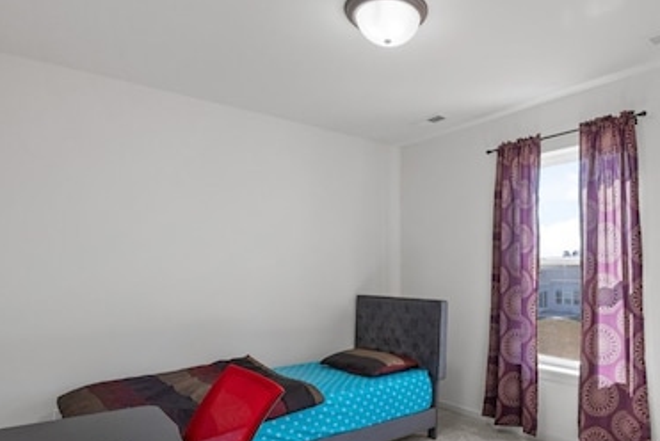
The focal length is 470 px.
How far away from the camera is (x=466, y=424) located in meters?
3.76

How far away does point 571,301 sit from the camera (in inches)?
132

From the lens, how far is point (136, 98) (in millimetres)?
3716

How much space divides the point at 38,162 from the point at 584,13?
336cm

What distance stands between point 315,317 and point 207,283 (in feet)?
3.47

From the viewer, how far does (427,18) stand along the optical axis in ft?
8.41

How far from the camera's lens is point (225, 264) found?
13.0 feet

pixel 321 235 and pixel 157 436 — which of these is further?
pixel 321 235

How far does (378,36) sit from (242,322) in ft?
8.28

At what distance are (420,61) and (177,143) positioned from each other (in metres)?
1.92

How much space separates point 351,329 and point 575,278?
7.10 feet

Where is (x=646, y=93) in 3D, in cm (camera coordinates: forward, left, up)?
(293, -205, 82)

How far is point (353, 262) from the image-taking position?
4646 millimetres

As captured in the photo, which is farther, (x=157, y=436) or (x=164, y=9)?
(x=164, y=9)

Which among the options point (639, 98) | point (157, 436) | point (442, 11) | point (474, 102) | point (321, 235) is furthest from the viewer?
point (321, 235)

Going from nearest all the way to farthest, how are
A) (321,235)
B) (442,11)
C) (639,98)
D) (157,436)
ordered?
(157,436) < (442,11) < (639,98) < (321,235)

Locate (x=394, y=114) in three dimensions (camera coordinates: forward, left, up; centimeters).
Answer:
(410, -57, 88)

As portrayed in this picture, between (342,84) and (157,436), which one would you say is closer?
(157,436)

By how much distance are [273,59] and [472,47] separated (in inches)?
48.5

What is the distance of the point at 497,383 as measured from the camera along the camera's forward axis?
3.62m

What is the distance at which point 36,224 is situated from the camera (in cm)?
331

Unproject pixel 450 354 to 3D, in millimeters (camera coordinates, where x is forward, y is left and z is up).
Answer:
(4196, -1139, -1258)

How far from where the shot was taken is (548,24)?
2.54m
